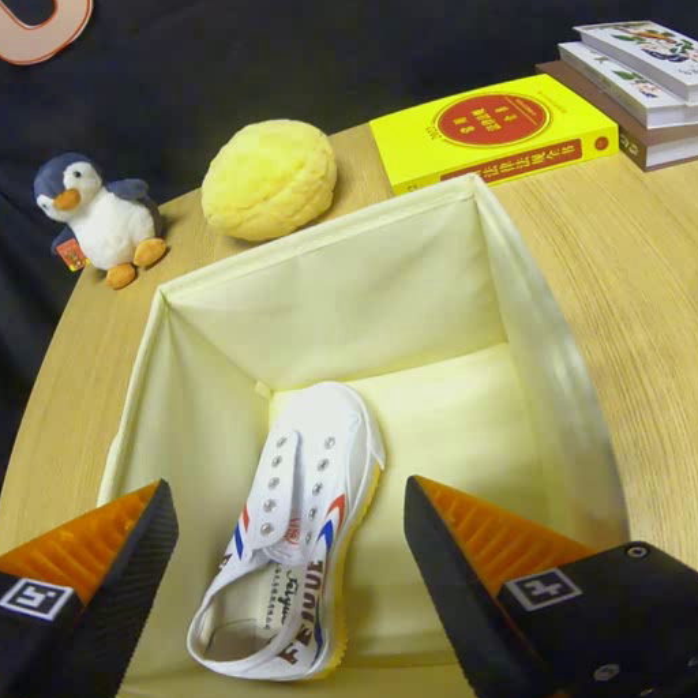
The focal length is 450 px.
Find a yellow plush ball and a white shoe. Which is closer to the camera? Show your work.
Yellow plush ball: pixel (273, 169), depth ≈ 43.6 cm
White shoe: pixel (315, 483), depth ≈ 26.0 cm
Depths: 26.0 < 43.6
Closer: white shoe
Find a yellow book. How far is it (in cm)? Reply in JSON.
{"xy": [516, 128], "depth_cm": 39.6}
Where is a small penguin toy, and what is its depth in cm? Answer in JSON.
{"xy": [109, 217], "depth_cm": 58.5}
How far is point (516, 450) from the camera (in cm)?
23.6
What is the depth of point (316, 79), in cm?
65.0
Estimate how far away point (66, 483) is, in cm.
42.5
